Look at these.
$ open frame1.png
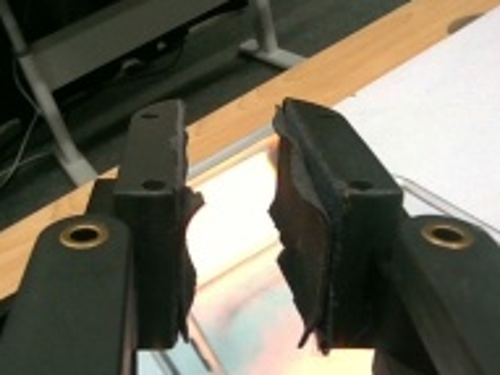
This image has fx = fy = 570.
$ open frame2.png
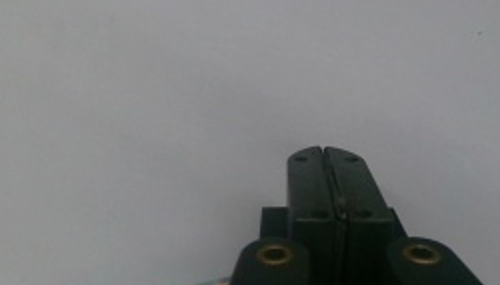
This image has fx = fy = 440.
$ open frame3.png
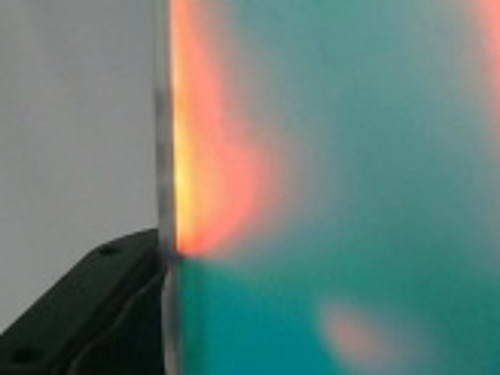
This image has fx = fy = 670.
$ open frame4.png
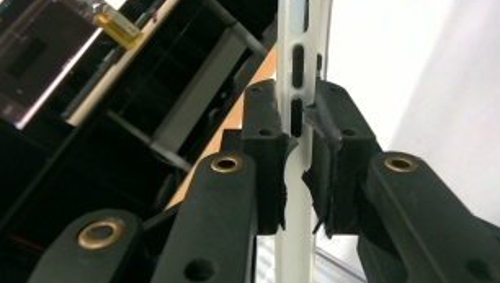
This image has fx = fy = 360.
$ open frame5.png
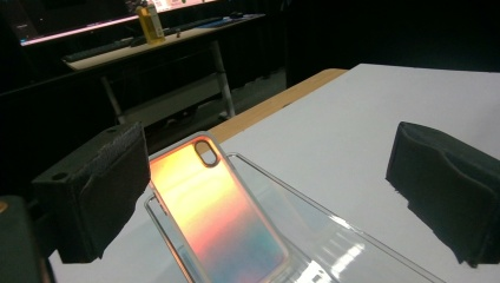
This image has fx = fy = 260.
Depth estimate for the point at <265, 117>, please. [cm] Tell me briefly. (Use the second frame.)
The depth of the point at <265, 117> is 13.1 centimeters.
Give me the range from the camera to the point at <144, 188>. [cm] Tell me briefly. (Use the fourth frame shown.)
The point at <144, 188> lies at roughly 175.4 centimeters from the camera.
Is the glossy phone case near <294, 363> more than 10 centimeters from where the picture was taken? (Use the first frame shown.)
Yep
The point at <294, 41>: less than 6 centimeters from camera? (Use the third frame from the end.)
Nope
